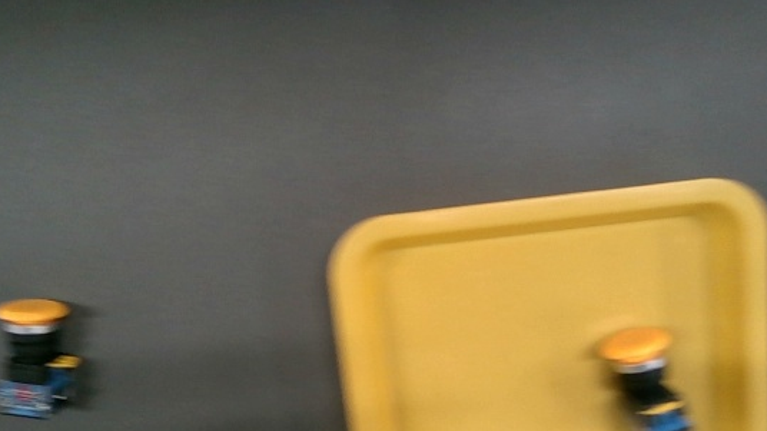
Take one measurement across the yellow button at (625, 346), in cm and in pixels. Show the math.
Real span: about 4.0 cm
Edge pixels: (600, 346), (667, 346)
Span in the image = 667 - 600 = 67 px
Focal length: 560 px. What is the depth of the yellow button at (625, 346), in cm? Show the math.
Depth = focal length * real span / span in the image = 560 * 4.0 / 67 = 33.4 cm
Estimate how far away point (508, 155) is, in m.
0.358
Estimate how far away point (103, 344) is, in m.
0.391
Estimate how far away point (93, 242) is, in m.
0.380
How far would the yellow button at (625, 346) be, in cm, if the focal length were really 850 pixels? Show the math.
Depth = focal length * real span / span in the image = 850 * 4.0 / 67 = 50.7 cm
